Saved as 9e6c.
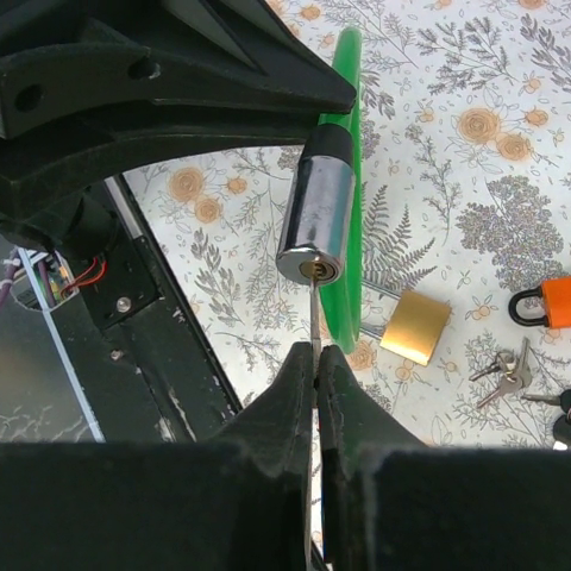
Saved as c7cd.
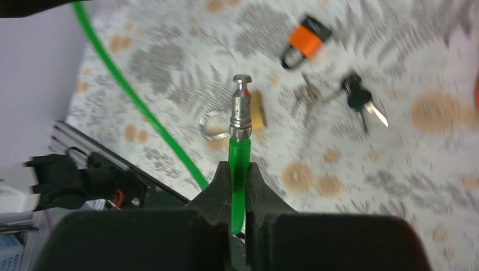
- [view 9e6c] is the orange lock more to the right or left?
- right
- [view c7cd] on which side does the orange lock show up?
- right
